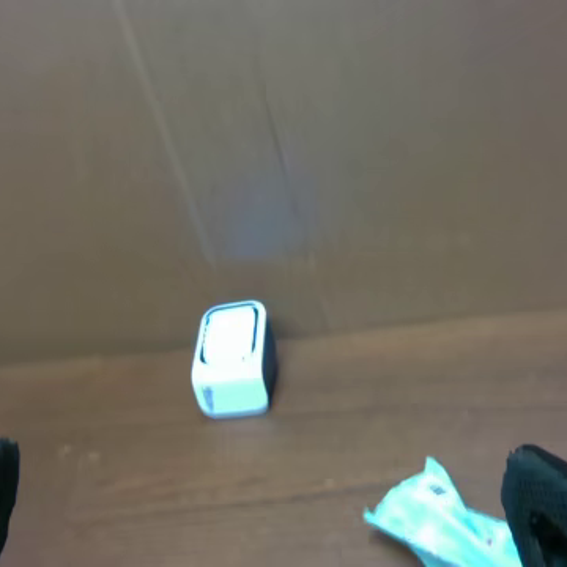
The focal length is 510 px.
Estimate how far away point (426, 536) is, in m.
0.384
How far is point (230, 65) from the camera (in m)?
0.584
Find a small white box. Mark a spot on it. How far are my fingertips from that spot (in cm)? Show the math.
Where the fingertips would meet: pixel (260, 468), depth ~ 9.5 cm
Small white box: pixel (237, 348), depth ~ 62.0 cm
Forward = object depth - fingertip depth = 62.0 - 9.5 = 52.5 cm
Right of the fingertips ~ -2.9 cm
Down from the fingertips ~ 4.7 cm
Straight-line distance = sqrt(forward**2 + right**2 + down**2) = sqrt(52.5**2 + (-2.9)**2 + 4.7**2) = 52.8 cm
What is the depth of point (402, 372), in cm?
60.2
